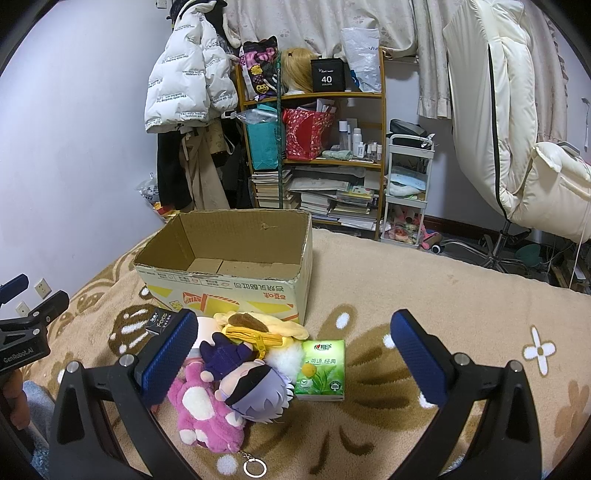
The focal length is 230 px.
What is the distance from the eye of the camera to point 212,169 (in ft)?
3.671

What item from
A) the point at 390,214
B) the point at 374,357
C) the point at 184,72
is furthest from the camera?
the point at 390,214

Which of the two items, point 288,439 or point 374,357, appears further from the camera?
point 374,357

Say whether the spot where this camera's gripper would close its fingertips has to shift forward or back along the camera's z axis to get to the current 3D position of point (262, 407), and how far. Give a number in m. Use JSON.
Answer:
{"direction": "forward", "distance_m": 0.048}

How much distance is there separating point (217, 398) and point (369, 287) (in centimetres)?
27.9

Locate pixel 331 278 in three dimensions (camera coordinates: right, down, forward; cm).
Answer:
(6.3, 5.7, 38.1)

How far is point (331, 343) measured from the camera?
0.822ft

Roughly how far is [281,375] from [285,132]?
1.012 m

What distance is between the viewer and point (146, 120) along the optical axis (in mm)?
703

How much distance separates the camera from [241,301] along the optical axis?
267 millimetres

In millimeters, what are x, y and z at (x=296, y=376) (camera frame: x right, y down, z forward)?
(2, 144, 220)

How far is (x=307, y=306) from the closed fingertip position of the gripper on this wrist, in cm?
21.6

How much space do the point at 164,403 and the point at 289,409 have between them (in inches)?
6.45

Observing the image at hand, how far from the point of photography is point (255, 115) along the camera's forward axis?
928 mm

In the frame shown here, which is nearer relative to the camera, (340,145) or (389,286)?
(389,286)

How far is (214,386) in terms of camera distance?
206 mm

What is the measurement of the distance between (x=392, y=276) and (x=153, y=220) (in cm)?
136.9

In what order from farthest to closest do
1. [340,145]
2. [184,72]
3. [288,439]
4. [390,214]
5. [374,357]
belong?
[390,214], [340,145], [184,72], [374,357], [288,439]

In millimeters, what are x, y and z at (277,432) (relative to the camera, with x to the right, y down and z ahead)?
(-19, 206, 188)

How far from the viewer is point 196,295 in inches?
10.98

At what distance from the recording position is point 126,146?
934mm

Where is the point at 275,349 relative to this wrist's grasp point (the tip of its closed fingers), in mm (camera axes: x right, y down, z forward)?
(-22, 78, 101)

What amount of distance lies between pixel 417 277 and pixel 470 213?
1.058 meters

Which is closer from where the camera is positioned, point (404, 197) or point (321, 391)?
point (321, 391)

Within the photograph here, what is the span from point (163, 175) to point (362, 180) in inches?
40.23

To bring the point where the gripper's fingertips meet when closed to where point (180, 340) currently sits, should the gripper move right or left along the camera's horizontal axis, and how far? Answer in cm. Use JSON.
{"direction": "left", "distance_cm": 5.0}

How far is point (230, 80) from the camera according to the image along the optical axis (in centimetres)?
83.7
